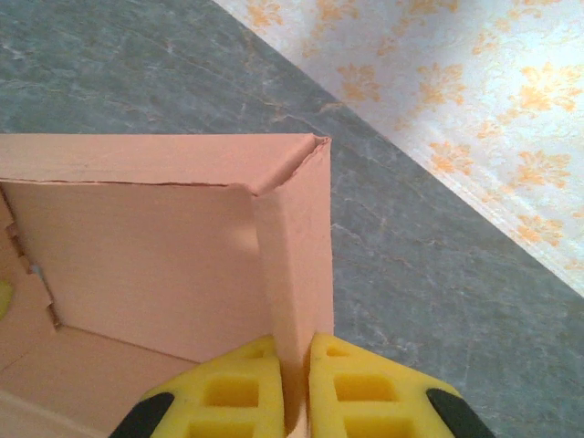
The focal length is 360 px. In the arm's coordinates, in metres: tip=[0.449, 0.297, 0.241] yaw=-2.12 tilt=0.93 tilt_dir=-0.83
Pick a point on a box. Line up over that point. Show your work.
Box: pixel (297, 275)
Spot straight below the gripper: (201, 369)
Error right in the image ≈ -0.009 m, ignoring height (the point only appears right of the landing spot because of the viewpoint)
Error up in the image ≈ 0.013 m
Image right, in the arm's axes = (cos(yaw), sin(yaw)) = (cos(-2.12), sin(-2.12)) = (-0.522, -0.853)
Image up, in the arm's axes = (-sin(yaw), cos(yaw)) = (0.853, -0.522)
Move = error right × image right + error up × image up = -0.009 × (-0.522, -0.853) + 0.013 × (0.853, -0.522) = (0.016, 0.001) m
Goal = tip + move = (0.449, 0.297) + (0.016, 0.001) = (0.465, 0.298) m
Distance to move = √(0.016² + 0.001²) = 0.016 m
Lined up already (within 0.02 m)? 0.016 < 0.02, so yes
